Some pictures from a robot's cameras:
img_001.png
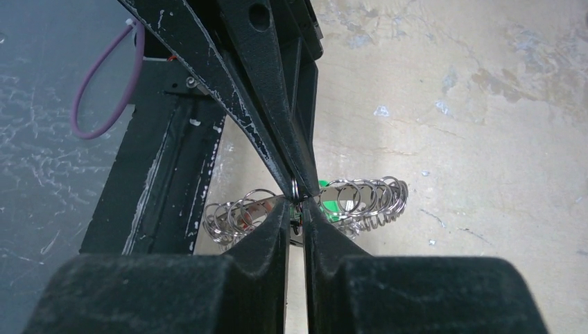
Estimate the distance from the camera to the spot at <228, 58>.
Looks like 121mm.
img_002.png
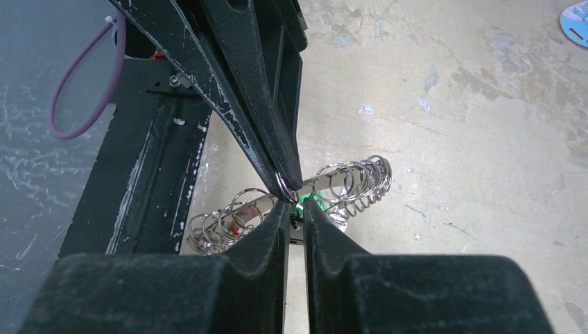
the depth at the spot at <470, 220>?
Looks like 299mm.
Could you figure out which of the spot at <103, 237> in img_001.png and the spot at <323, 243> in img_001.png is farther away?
It would be the spot at <103, 237> in img_001.png.
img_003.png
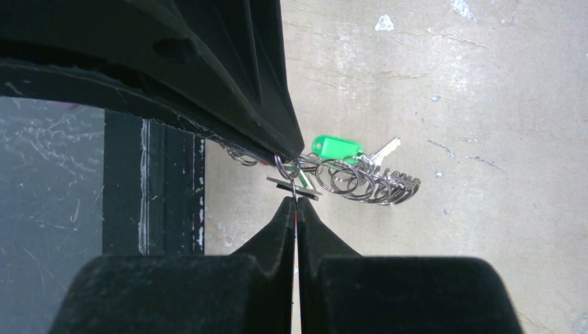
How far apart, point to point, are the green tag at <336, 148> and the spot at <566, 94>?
Looks like 208mm.
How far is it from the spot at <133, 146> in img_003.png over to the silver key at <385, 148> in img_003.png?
Looks like 255mm.
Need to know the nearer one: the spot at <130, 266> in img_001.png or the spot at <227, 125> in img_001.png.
The spot at <130, 266> in img_001.png is closer.
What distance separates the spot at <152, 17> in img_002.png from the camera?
It's about 109mm away.
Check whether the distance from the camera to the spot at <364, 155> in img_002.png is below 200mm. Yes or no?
No
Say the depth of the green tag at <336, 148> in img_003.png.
Depth: 287mm.
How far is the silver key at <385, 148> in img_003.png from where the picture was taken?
The silver key at <385, 148> in img_003.png sits about 285mm away.
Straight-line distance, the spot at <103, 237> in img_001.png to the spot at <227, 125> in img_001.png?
Just about 170mm.
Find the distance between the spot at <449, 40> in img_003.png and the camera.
277mm or so.
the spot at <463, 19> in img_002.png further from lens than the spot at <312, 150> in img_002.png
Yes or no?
Yes
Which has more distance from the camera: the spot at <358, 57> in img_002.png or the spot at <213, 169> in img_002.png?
The spot at <358, 57> in img_002.png sits farther back.
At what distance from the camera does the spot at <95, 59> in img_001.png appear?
It's 382mm away.
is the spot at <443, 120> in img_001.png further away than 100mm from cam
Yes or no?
Yes
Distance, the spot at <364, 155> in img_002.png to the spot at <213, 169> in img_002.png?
The distance is about 163mm.
